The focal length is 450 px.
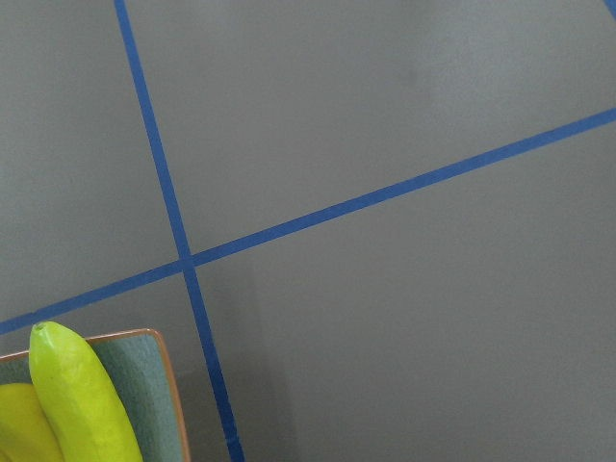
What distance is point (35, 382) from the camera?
10.87 inches

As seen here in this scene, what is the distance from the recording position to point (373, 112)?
1.223 ft

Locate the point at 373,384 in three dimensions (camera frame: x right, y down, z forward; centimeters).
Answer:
(4.8, 11.2, 32.8)

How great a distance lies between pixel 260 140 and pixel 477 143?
178 millimetres

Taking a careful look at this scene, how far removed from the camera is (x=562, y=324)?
0.322 m

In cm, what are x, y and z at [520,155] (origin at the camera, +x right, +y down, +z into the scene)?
(16.7, -6.1, 35.1)

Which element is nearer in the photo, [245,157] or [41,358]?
[41,358]

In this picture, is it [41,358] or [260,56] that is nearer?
[41,358]

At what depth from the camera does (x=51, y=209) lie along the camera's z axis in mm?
388

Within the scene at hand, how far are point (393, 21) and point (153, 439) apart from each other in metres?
0.376

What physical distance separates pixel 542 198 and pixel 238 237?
9.41 inches

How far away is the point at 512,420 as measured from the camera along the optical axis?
0.313 m

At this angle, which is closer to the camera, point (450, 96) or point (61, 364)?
point (61, 364)

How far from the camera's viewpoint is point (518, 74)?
36.5 centimetres

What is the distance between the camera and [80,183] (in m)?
0.390

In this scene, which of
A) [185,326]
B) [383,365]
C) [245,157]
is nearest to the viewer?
[383,365]

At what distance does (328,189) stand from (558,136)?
0.607 ft

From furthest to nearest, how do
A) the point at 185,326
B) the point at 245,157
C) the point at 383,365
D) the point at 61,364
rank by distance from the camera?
the point at 245,157
the point at 185,326
the point at 383,365
the point at 61,364

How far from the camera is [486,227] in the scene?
342mm

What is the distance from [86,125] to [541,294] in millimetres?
404

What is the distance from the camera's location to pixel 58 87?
414 mm

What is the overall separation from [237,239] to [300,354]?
0.343 ft

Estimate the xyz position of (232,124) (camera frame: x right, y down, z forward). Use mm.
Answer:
(-65, -93, 385)
